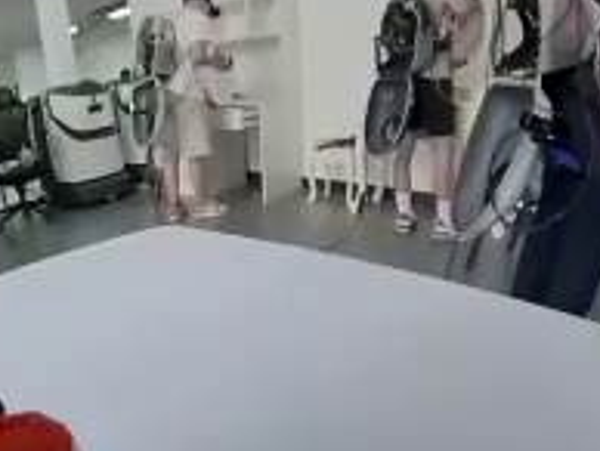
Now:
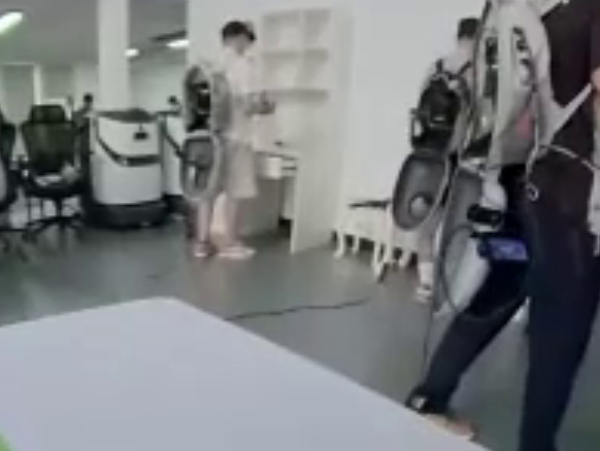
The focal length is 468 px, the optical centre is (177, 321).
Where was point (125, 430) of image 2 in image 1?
[259, 308]
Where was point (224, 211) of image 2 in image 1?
[189, 172]
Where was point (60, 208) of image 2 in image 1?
[23, 194]
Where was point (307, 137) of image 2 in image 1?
[264, 84]
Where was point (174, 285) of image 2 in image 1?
hidden
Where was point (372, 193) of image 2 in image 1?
[336, 131]
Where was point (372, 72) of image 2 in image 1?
[318, 11]
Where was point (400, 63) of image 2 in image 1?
[347, 0]
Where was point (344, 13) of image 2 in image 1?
out of view
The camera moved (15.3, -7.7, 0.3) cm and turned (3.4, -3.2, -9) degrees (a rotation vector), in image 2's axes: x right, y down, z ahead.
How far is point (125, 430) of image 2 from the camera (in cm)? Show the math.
In image 1: (259, 308)
Lens distortion: small
Without the rotation = (259, 308) rotated by (-3.4, 3.2, 9) degrees = (285, 351)
Disparity in x = 285 - 125 = 160 px
Pixels from centre = 285 - 177 = 108 px
Depth = (focal length × move right - pixels from centre × move ahead) / disparity = (468 × 15.3 - 108 × 0.3) / 160 = (7160.4 - 32.4) / 160 = 7128 / 160 = 44.5 cm
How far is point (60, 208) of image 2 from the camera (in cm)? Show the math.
In image 1: (23, 194)
Lens distortion: too large to triangulate
Depth ≈ 532.0 cm
